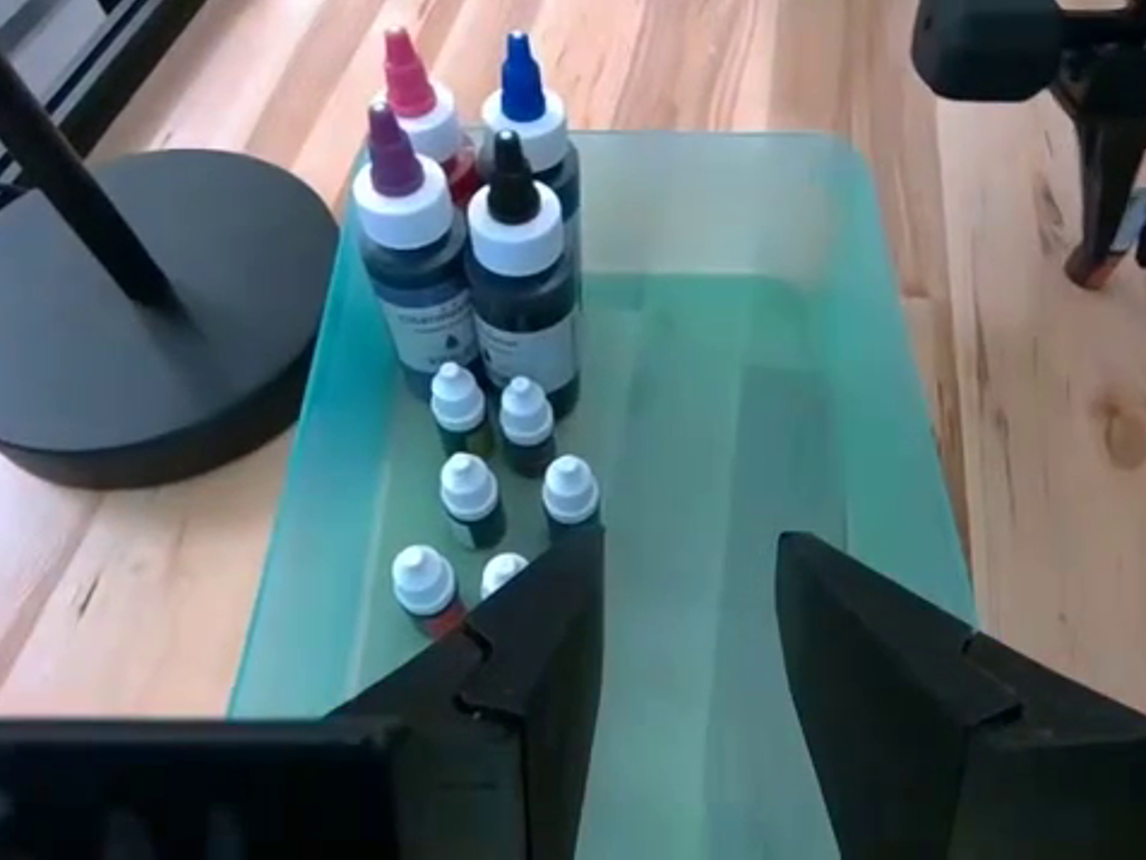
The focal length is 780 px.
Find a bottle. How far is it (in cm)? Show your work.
Pixel: (524, 291)
Edge pixels: (472, 284), (572, 269)
Apparent size = sqrt((572 - 472)^2 + (284 - 269)^2) = 101 px
Physical size: about 3.1 cm
Depth = focal length * physical size / apparent size = 780 * 3.1 / 101 = 23.9 cm
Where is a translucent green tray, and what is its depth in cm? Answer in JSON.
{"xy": [750, 423], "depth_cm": 30.6}
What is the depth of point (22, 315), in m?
0.288
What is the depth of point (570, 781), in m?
0.078
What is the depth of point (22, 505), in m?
0.278
